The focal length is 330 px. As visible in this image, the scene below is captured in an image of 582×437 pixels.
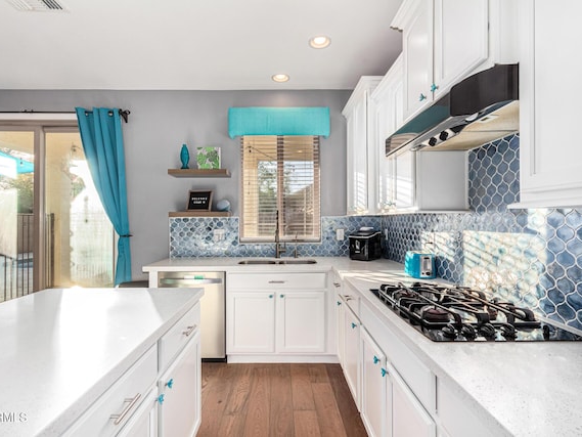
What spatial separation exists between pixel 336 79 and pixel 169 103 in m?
1.75

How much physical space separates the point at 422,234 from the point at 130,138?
118 inches

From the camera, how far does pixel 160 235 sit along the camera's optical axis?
11.3 ft

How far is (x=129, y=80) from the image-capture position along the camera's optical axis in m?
3.21

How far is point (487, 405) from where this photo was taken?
714 millimetres

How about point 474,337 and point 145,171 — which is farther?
point 145,171

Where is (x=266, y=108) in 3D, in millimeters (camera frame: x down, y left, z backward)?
(-1126, 256, -3377)

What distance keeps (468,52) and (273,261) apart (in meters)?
2.45

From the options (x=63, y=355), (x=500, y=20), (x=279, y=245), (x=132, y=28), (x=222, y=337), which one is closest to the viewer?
(x=63, y=355)

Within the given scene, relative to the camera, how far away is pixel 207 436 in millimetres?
1953

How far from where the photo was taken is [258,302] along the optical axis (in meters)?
2.85

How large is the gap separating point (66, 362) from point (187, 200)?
2.73 meters

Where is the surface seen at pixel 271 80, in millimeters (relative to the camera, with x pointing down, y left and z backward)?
(-1367, 195, -3250)

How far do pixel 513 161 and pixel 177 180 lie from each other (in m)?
2.95

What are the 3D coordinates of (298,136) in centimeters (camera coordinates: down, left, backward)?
(-87, -7, -351)

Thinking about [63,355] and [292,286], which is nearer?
[63,355]

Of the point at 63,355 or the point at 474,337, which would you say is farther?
the point at 474,337

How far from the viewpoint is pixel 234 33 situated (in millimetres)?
2435

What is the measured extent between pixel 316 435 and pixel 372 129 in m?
2.15

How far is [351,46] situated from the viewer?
2.64 metres

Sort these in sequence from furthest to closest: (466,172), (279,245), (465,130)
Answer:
1. (279,245)
2. (466,172)
3. (465,130)

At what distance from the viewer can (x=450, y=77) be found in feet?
4.31

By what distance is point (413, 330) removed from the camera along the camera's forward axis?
1.18 metres
